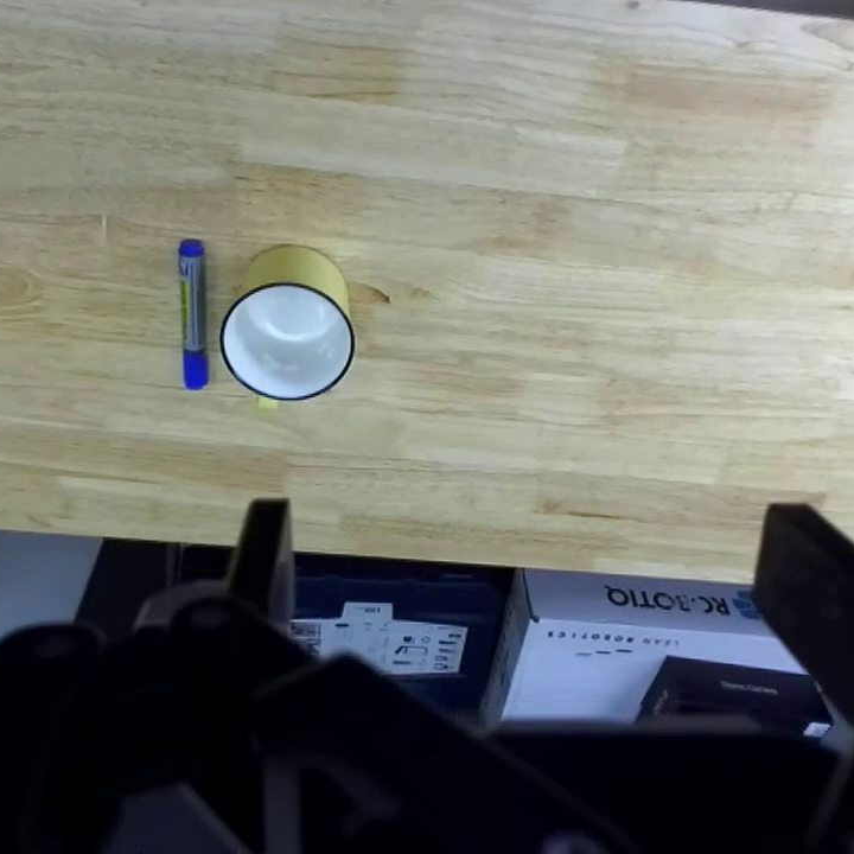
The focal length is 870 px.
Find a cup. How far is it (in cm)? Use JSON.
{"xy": [286, 327], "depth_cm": 65.7}
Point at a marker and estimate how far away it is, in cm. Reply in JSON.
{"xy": [191, 250], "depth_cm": 65.8}
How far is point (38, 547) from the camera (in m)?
1.475
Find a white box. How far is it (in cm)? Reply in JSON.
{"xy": [597, 626], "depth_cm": 112.4}
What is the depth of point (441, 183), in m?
0.647
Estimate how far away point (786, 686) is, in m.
1.179
